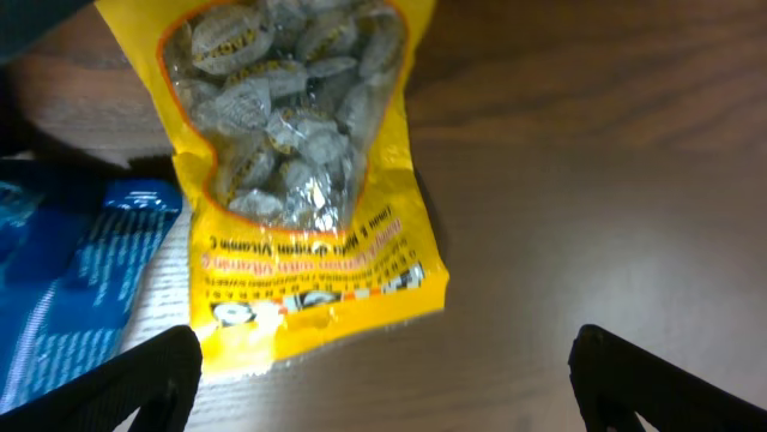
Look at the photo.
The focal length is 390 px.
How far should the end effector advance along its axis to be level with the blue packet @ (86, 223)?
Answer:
44mm.
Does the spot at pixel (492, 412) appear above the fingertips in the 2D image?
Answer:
No.
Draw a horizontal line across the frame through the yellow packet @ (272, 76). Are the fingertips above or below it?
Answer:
Below.
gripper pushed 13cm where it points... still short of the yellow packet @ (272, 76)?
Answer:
No.
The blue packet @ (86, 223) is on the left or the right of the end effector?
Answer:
Left.
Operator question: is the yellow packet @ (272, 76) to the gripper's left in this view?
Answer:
Yes.
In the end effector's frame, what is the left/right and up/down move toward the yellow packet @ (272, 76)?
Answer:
Left by 34mm and up by 60mm.
